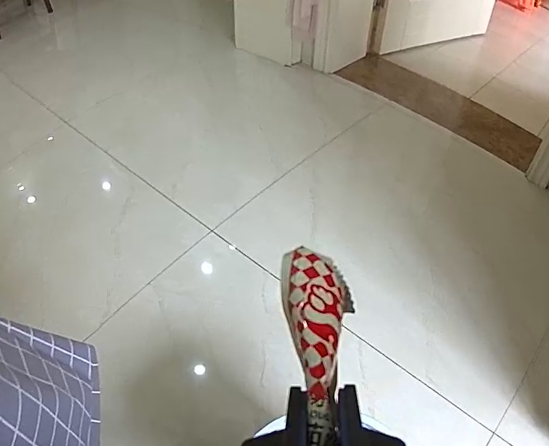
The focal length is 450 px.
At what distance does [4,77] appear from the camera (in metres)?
1.734

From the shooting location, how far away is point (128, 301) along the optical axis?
951 millimetres

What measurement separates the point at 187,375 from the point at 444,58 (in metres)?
1.633

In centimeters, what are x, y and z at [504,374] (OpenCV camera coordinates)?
(49.0, 31.4, 82.0)

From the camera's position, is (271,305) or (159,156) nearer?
(271,305)

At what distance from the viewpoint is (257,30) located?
1.603 m

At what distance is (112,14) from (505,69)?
1.971m

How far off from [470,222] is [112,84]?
1344 mm

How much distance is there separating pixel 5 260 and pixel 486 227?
4.231 feet

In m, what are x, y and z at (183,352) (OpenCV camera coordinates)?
(-0.190, 0.259, 0.869)

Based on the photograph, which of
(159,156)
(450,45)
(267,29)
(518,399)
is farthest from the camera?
(450,45)

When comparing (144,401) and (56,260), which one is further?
(56,260)

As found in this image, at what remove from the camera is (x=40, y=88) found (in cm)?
161.6

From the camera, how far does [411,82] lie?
1573 millimetres

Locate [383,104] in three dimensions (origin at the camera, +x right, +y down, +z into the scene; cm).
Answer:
(36.2, -41.5, 146.2)

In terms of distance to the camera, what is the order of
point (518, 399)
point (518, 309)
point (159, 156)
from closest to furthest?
point (518, 399) < point (518, 309) < point (159, 156)

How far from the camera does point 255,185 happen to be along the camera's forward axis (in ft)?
3.895

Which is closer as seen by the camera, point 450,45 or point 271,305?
point 271,305

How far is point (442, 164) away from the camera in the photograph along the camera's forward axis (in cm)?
125.9

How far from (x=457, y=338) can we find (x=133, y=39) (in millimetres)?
1798

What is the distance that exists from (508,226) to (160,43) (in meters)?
1.556

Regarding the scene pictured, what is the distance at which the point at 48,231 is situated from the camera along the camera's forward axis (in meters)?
1.095

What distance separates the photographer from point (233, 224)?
1.097 m
